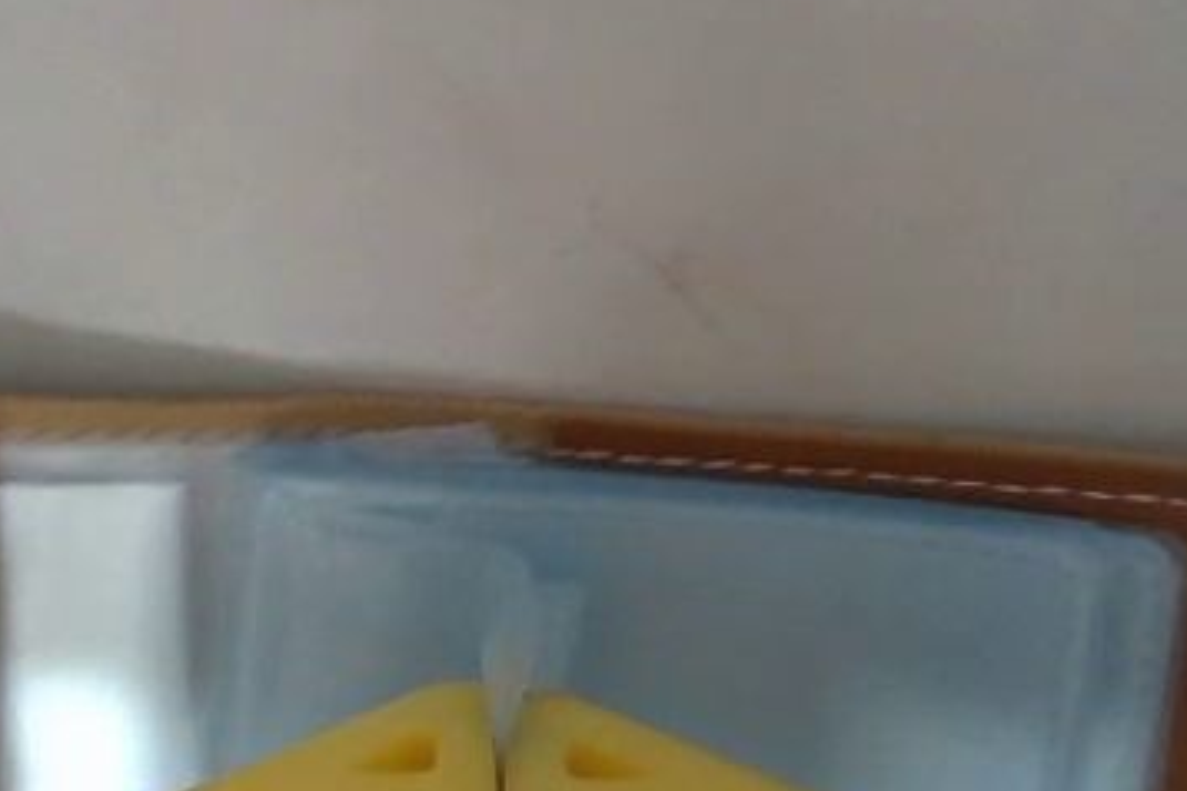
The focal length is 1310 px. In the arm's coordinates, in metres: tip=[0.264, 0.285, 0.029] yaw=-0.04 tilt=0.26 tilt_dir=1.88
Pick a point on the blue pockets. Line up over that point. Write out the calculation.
Blue pockets: at (829, 636)
Spot straight below the gripper: (517, 689)
Error right in the image: about 0.024 m
Error up in the image: about 0.006 m
Image right, in the arm's axes = (cos(yaw), sin(yaw)) = (cos(-0.04), sin(-0.04)) = (0.999, -0.040)
Image up, in the arm's axes = (-sin(yaw), cos(yaw)) = (0.040, 0.999)
Move = error right * image right + error up * image up = 0.024 * (0.999, -0.040) + 0.006 * (0.040, 0.999) = (0.024, 0.005) m
Target = tip + move = (0.264, 0.285) + (0.024, 0.005) = (0.288, 0.290) m
Length of the move = sqrt(0.024^2 + 0.005^2) = 0.025 m
Lined up before the move (within 0.02 m)? 0.025 >= 0.02, so no
